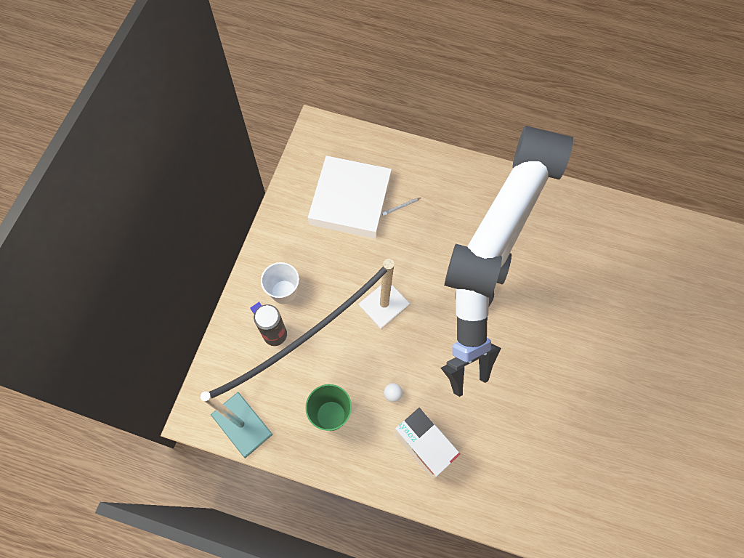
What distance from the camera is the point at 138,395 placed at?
1.582m

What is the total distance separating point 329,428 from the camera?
125.9 centimetres

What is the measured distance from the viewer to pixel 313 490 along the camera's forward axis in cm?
193.3

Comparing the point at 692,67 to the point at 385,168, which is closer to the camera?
the point at 385,168

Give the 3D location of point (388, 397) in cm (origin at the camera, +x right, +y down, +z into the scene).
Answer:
(3.4, 24.6, 125.7)

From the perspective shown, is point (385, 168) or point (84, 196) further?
point (385, 168)

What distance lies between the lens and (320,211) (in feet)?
4.614

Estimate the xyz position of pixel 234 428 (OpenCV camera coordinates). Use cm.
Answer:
(-28.4, 30.8, 124.5)

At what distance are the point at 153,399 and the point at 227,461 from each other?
0.399 m

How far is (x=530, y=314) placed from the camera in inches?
53.68

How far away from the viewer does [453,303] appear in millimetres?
1370

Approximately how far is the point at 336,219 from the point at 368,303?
0.691 ft

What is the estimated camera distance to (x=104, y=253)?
1.220 m

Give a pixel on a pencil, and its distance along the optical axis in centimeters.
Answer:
(400, 206), 144.8 centimeters

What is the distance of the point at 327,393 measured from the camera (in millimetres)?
1229

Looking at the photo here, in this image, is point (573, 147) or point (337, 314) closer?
point (337, 314)

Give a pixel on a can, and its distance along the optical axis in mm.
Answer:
(270, 325), 1204 mm

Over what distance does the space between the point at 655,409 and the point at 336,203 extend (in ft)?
2.740

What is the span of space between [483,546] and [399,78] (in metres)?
1.812
